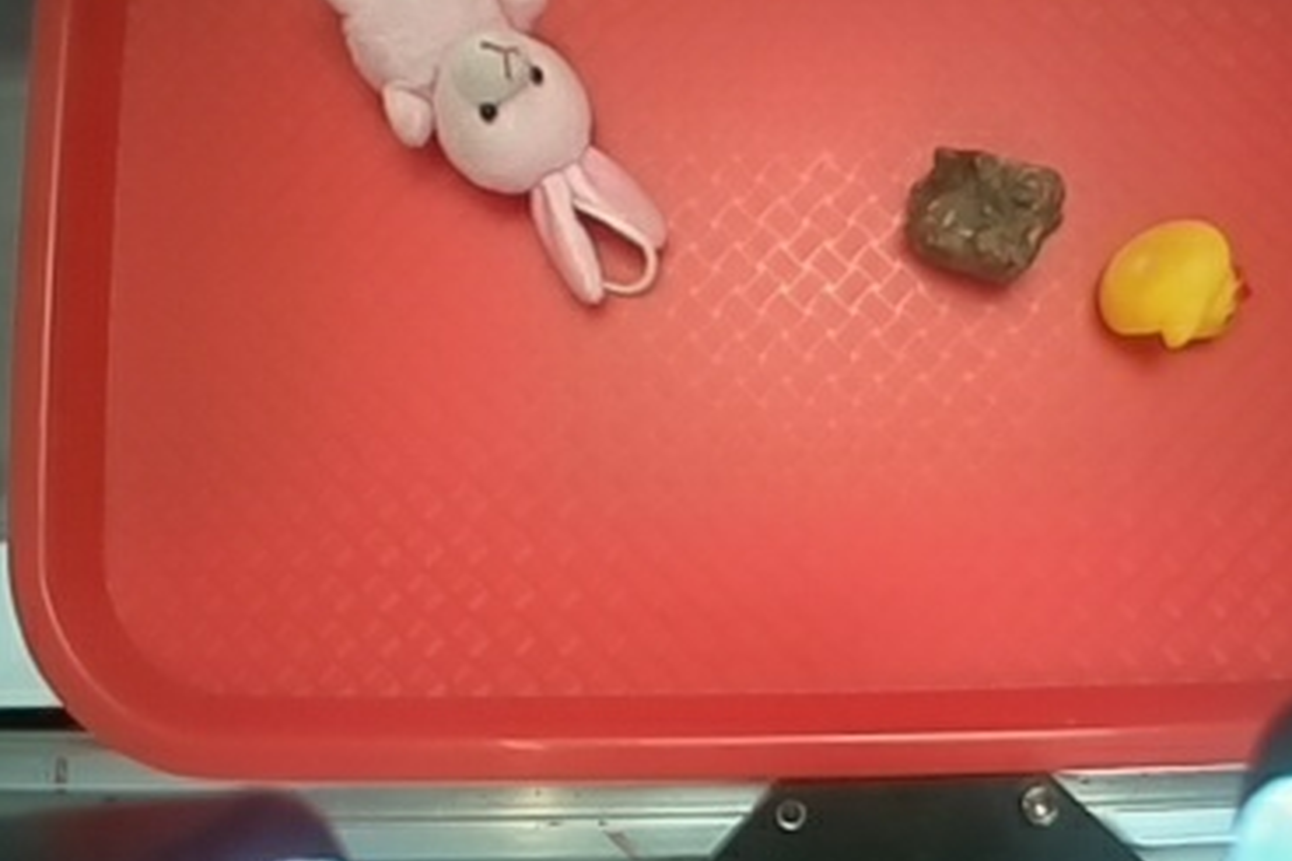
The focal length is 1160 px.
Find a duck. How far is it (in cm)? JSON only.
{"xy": [1167, 285], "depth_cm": 28.1}
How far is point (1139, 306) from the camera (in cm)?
28.4
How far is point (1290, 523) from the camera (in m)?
0.295
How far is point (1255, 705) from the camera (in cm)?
28.2
